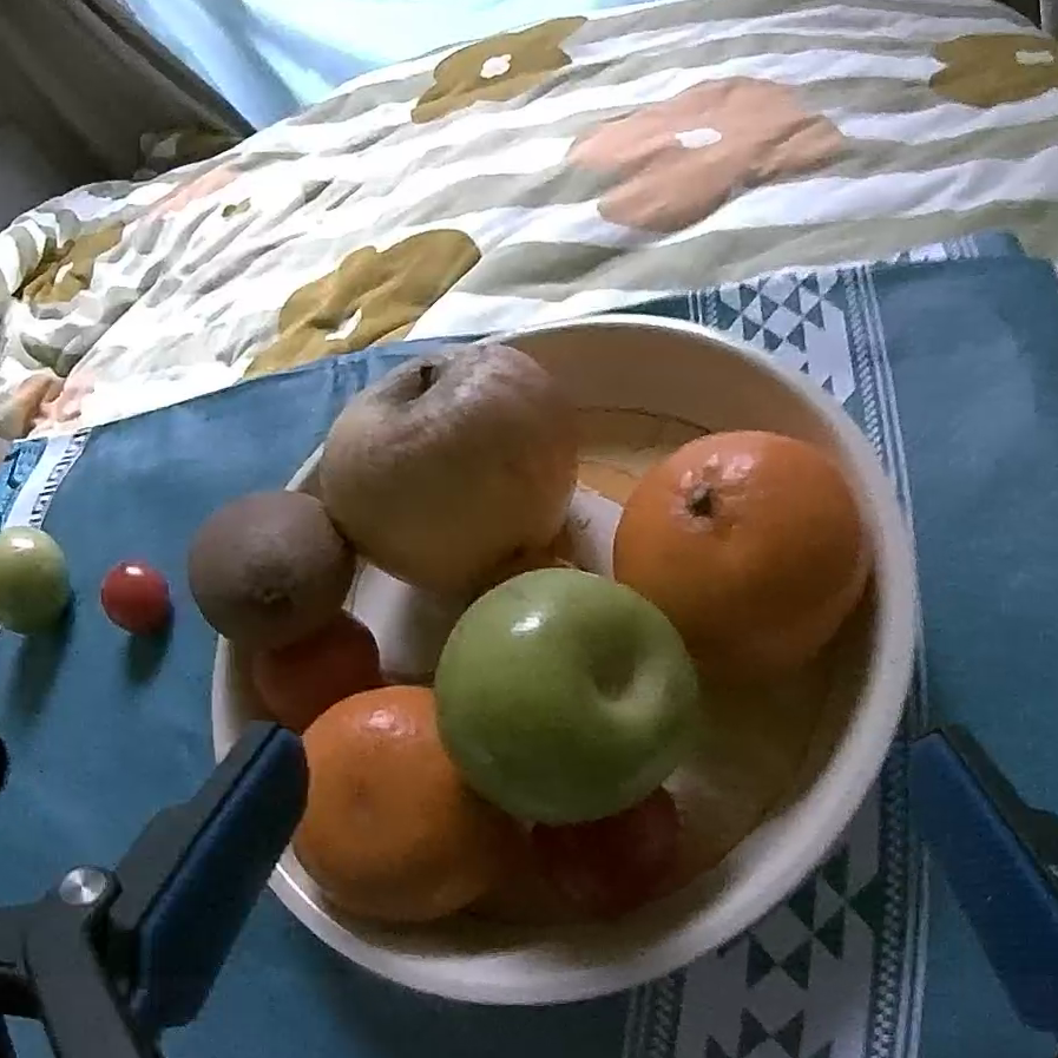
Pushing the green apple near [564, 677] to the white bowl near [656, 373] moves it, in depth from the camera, farther
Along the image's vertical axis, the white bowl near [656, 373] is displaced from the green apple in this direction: up.
